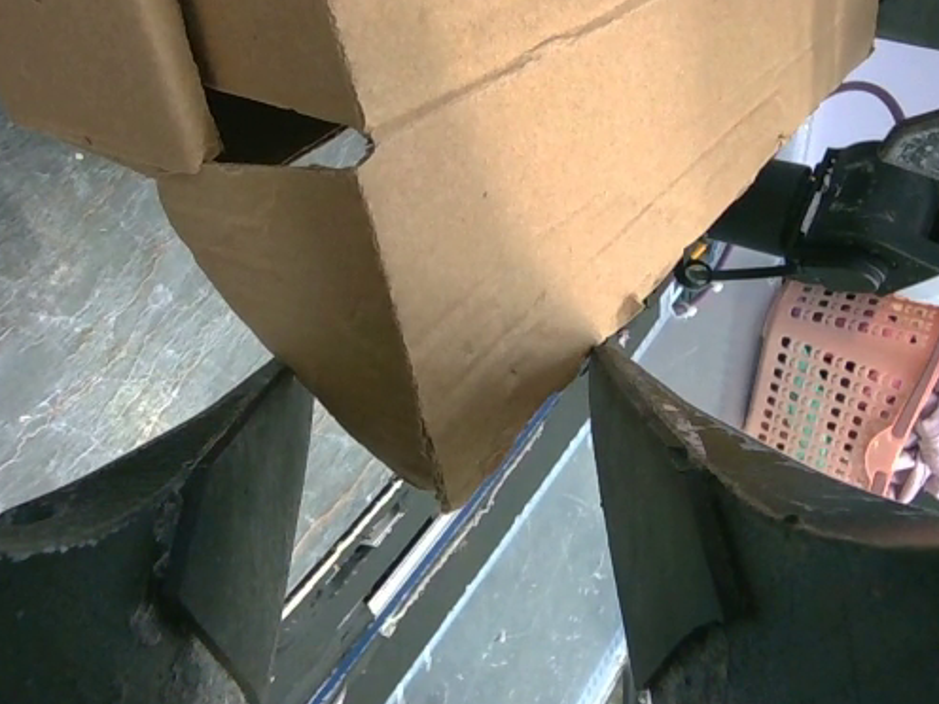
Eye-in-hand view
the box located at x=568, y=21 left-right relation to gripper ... Right.
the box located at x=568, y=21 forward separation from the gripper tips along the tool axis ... 2 centimeters.
